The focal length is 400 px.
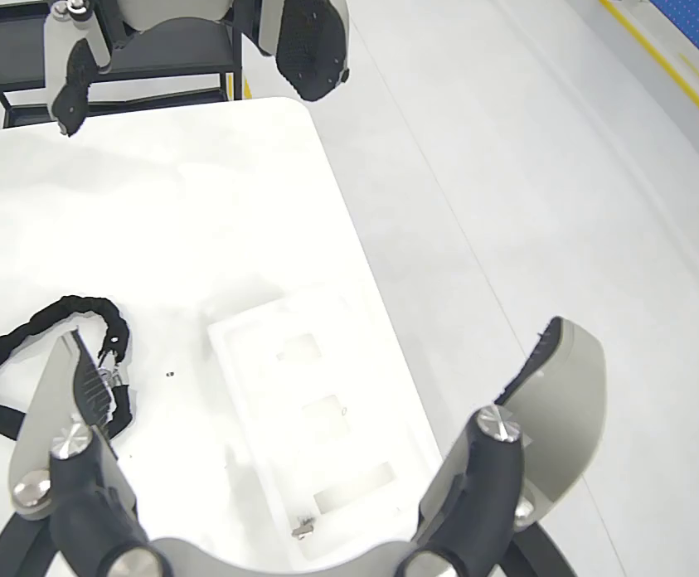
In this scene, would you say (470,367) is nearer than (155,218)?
No

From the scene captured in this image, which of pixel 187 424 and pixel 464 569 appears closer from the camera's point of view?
pixel 464 569

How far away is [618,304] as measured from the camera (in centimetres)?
149.2

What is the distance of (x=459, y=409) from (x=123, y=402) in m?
0.97

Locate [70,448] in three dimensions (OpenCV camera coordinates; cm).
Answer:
(-6.0, 3.4, 7.6)

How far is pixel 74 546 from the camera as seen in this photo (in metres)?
0.06

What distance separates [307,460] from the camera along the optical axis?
1.452 ft

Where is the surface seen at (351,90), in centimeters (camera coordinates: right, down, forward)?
(-0.1, -84.6, 170.9)

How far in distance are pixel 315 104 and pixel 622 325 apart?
1415mm

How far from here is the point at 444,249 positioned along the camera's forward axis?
1.43m

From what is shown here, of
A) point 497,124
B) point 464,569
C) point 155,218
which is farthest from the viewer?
point 497,124

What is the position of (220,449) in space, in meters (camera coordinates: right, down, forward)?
(-0.156, 0.192, 0.453)

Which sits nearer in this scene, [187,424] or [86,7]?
[86,7]

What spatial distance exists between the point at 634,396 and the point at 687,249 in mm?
794

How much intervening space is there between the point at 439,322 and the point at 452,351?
102 millimetres

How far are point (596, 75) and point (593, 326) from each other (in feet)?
5.05

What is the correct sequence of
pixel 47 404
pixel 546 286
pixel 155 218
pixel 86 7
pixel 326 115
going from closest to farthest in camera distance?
pixel 47 404 → pixel 86 7 → pixel 155 218 → pixel 546 286 → pixel 326 115

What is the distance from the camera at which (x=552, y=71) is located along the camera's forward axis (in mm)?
2112

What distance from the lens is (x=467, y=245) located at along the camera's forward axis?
1457mm

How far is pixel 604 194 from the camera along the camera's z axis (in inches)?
68.93

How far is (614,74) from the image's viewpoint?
2245 millimetres

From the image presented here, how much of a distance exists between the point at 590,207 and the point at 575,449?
6.205 feet

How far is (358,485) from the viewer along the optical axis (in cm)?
44.6
